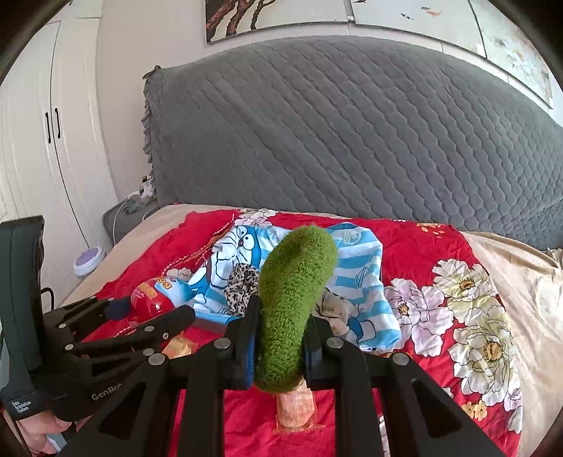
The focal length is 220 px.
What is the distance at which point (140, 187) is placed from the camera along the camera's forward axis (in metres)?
1.14

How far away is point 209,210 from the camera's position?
2.203ft

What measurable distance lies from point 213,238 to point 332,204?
35.1 cm

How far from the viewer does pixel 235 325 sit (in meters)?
0.09

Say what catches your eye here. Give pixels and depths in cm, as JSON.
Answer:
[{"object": "nightstand", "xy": [122, 213], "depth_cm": 86.3}]

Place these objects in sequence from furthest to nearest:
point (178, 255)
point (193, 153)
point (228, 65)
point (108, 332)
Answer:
point (193, 153) > point (228, 65) > point (178, 255) > point (108, 332)

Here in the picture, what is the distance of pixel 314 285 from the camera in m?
0.10

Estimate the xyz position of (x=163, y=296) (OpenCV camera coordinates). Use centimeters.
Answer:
(-9.0, 4.0, 14.8)

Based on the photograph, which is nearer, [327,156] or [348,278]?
[348,278]

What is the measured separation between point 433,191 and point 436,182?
1.22 inches

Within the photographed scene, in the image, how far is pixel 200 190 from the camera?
72.1 cm

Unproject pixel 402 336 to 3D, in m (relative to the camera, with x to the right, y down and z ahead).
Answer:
(0.173, 0.128, 0.248)

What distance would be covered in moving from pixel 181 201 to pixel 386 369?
0.85 meters

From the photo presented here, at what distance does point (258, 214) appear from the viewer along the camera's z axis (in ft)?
1.91

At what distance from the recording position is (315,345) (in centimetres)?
7.6

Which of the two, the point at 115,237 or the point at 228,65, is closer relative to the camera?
the point at 228,65

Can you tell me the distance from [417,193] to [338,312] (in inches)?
19.15

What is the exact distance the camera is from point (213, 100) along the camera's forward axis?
0.56m
